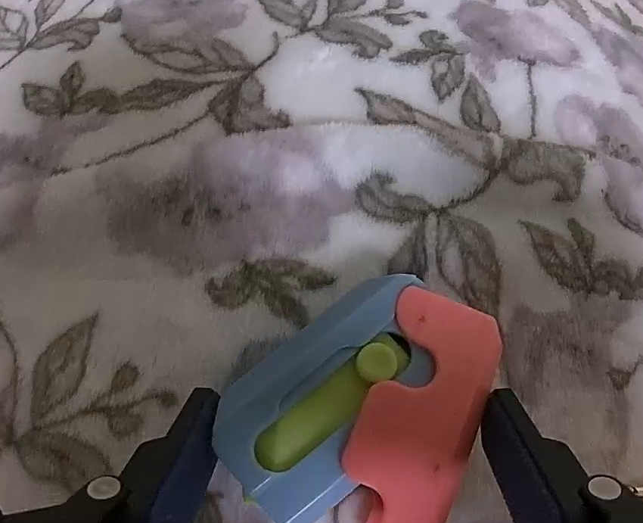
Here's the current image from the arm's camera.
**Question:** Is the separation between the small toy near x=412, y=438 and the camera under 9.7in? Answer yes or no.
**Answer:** Yes

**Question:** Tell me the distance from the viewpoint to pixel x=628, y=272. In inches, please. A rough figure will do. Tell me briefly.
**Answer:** Its depth is about 6in.

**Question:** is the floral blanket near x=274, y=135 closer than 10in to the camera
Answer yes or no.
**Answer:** Yes

